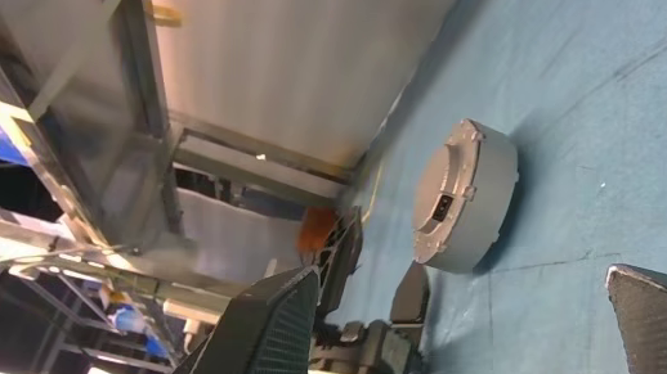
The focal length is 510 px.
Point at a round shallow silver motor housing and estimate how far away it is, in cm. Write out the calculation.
Pixel: (469, 178)
Edges: (437, 267), (488, 127)
Size in the image = sqrt((488 - 437)^2 + (267 - 127)^2) = 149 px
Actual size: about 8.7 cm
Distance = focal length * actual size / size in the image = 510 * 8.7 / 149 = 29.8 cm
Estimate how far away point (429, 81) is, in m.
0.61
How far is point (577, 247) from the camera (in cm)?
22.8
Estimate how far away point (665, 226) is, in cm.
18.2
